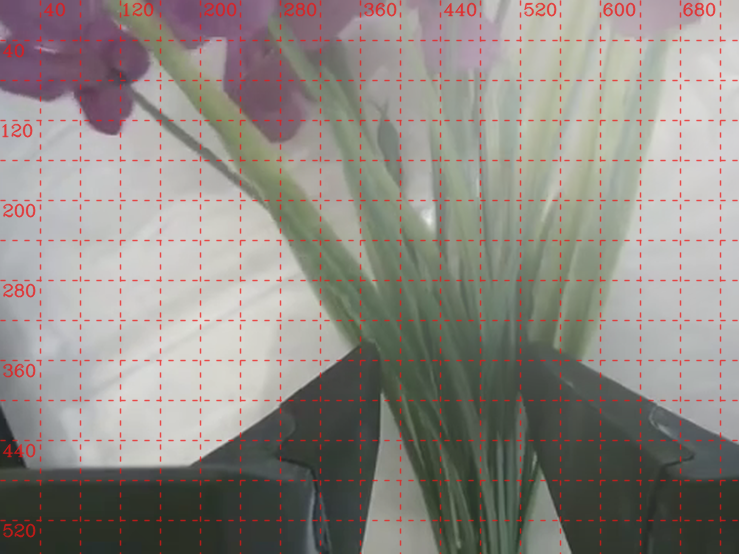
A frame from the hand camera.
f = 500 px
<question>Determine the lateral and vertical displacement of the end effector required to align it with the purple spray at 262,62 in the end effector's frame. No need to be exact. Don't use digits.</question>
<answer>Four centimetres left, six centimetres up</answer>
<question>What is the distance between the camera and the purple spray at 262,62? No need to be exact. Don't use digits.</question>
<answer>Eleven centimetres</answer>
